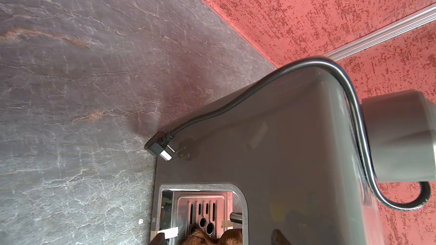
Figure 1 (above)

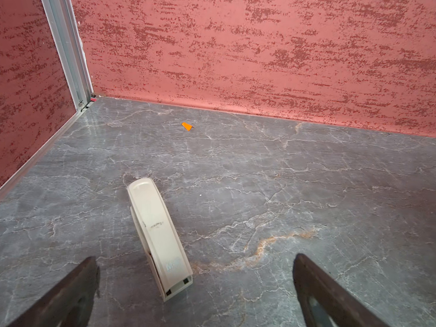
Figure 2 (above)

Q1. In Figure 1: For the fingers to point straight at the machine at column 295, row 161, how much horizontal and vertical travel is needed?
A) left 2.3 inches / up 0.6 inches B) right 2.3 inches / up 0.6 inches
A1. B) right 2.3 inches / up 0.6 inches

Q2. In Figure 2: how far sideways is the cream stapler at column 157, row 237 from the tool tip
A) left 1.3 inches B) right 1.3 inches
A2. A) left 1.3 inches

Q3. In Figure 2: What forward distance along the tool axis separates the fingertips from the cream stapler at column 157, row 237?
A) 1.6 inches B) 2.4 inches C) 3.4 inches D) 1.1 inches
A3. B) 2.4 inches

